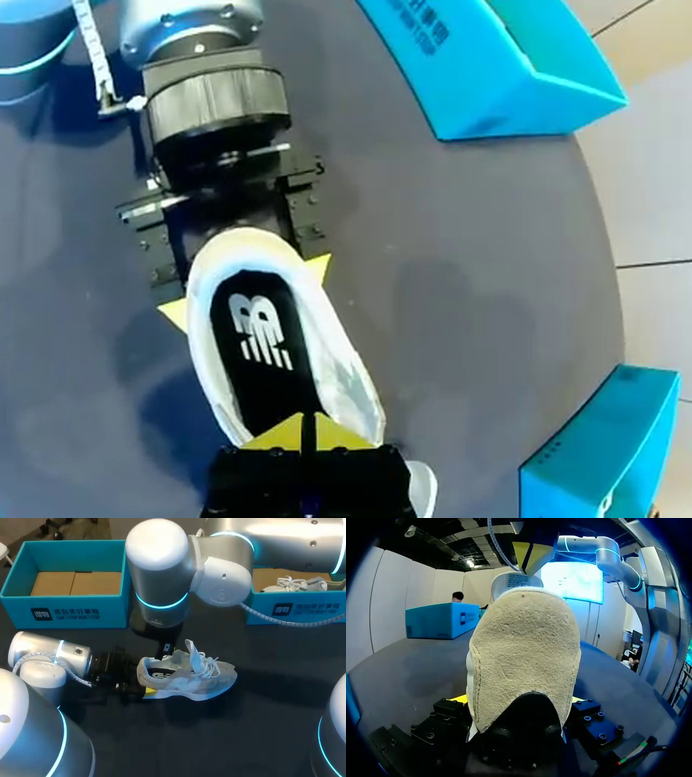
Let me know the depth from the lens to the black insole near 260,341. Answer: around 20.5 cm
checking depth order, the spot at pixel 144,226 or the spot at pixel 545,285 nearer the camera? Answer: the spot at pixel 144,226
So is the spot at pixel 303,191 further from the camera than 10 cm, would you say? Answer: yep
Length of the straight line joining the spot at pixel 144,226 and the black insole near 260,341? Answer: around 10.7 cm
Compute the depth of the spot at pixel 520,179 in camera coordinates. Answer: around 36.0 cm
